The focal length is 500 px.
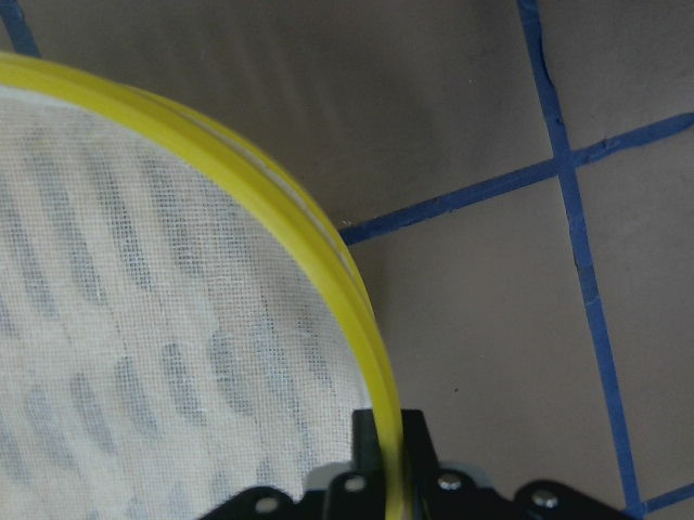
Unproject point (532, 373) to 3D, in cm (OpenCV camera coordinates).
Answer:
(10.9, 6.7, 29.9)

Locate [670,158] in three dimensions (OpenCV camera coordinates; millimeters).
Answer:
(179, -57, 281)

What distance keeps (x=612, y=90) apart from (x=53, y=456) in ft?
1.001

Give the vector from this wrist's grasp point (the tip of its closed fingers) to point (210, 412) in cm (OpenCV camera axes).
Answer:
(-5.8, -0.7, 0.7)

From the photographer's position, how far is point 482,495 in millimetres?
110

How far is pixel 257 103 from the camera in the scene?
0.827 feet

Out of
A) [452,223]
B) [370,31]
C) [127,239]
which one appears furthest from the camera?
[452,223]

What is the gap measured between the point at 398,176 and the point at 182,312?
147mm

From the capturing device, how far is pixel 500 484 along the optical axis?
31.2 centimetres

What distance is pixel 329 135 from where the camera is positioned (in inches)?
10.19

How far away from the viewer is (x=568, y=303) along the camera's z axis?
29.3 cm

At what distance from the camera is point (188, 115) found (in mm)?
113

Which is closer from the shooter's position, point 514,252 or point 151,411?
point 151,411

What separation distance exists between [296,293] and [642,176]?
0.746 feet

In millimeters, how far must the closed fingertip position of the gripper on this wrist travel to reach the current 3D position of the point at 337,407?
19

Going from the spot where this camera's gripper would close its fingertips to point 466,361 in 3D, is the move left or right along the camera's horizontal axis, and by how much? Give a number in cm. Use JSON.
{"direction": "right", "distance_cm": 5.6}

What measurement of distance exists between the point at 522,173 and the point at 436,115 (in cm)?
5.7

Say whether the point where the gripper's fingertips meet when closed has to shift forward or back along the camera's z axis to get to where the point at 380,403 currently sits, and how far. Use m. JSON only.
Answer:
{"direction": "back", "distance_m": 0.034}

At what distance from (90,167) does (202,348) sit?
0.064 meters

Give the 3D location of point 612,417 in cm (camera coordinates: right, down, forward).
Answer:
(16.3, 9.8, 31.1)

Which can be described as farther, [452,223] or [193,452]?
[452,223]

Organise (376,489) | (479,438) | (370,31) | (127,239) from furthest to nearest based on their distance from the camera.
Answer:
(479,438) > (370,31) > (127,239) > (376,489)

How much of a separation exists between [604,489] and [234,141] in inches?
12.86

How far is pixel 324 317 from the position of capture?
15.5 centimetres

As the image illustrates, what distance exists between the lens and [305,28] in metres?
0.248

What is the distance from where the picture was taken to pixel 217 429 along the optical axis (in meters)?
0.168

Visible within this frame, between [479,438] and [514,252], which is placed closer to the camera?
[514,252]
